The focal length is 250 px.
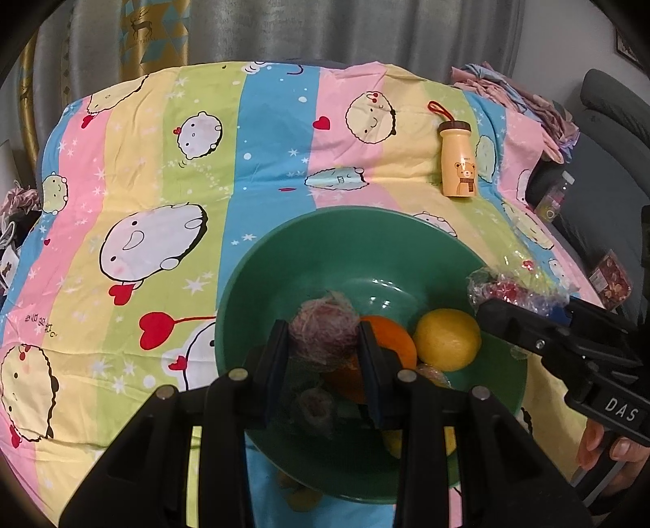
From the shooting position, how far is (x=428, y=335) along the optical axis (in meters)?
0.175

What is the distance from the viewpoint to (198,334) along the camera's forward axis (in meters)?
0.194

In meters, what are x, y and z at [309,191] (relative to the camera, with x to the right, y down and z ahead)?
(-0.025, -0.113, 0.365)

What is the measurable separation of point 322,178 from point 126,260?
1.064 feet

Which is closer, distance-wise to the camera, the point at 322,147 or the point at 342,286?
the point at 342,286

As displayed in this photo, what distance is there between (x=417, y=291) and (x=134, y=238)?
35.3cm

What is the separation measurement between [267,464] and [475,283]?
0.582 ft

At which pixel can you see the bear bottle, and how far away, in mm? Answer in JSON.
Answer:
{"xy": [456, 162], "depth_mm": 360}

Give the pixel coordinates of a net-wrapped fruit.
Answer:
(325, 331)

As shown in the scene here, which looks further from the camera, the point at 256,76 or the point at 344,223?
the point at 256,76

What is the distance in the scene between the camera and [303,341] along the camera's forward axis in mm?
105

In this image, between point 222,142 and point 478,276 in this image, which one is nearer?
point 478,276

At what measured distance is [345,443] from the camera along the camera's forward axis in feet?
0.432

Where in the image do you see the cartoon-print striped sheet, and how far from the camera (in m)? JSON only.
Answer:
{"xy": [162, 171], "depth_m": 0.319}

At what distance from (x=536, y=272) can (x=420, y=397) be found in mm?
384

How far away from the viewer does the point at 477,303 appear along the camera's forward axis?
0.376ft

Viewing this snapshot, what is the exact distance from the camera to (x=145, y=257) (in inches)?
9.55

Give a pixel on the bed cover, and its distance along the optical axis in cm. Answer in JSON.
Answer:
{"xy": [121, 182], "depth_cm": 29.7}

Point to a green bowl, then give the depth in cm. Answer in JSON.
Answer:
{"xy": [284, 260], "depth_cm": 18.9}

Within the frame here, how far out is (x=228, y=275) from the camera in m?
0.242

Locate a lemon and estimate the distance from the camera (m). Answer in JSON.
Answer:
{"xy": [447, 339], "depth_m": 0.166}

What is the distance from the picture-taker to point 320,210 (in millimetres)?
194

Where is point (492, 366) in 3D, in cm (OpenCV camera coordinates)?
(12.6, 7.6, 14.6)
